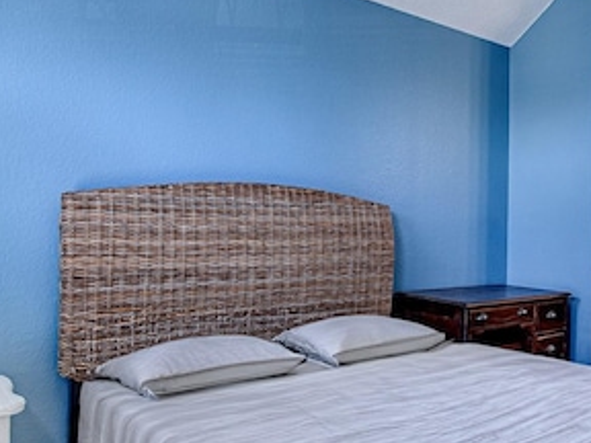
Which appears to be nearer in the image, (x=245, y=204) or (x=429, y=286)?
(x=245, y=204)

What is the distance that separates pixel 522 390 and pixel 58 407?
1.92 meters

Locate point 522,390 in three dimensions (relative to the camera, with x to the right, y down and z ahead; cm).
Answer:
(82, 62, 204)

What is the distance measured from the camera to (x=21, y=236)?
2.71 m

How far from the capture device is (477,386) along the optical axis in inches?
84.1

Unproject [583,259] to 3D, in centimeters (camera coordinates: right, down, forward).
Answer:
(188, 25, 357)

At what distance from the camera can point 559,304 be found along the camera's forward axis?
3.54 meters

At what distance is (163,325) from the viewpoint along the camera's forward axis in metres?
2.86

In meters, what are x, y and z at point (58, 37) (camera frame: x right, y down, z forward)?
(-0.94, -0.76, 2.75)

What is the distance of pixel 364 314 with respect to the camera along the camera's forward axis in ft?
10.7

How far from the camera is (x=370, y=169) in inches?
140

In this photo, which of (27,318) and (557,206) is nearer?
(27,318)

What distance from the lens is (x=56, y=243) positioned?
2.76 m

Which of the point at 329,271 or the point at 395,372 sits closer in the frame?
the point at 395,372

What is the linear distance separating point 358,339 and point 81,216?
1.27m

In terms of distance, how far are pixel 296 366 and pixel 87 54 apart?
1.60 metres

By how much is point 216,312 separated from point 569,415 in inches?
68.3

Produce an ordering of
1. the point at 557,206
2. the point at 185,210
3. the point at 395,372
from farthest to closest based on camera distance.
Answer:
the point at 557,206
the point at 185,210
the point at 395,372

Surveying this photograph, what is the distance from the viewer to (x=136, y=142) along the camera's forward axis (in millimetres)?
2918

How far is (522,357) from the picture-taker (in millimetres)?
2580

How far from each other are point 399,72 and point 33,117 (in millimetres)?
1989

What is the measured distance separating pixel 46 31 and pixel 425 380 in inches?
82.5

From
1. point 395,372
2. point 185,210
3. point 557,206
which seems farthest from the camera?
point 557,206
